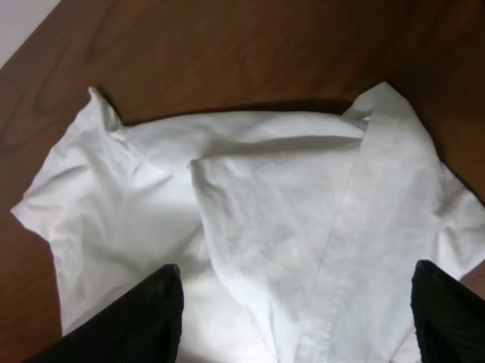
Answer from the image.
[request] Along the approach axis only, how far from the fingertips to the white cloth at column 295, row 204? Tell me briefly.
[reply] 15.6 centimetres.
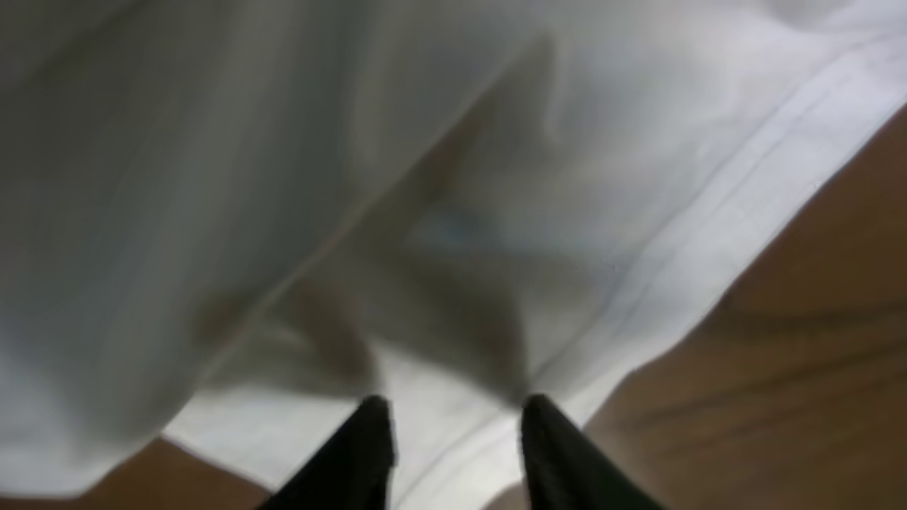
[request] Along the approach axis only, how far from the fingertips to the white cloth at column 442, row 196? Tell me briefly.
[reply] 1.2 centimetres.
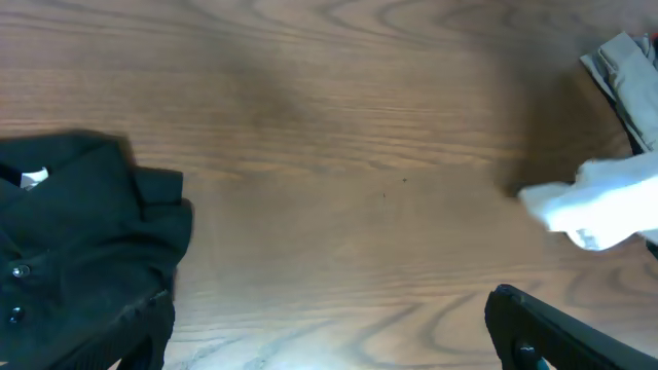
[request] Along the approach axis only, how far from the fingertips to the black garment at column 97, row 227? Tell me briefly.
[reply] 19.7 centimetres.
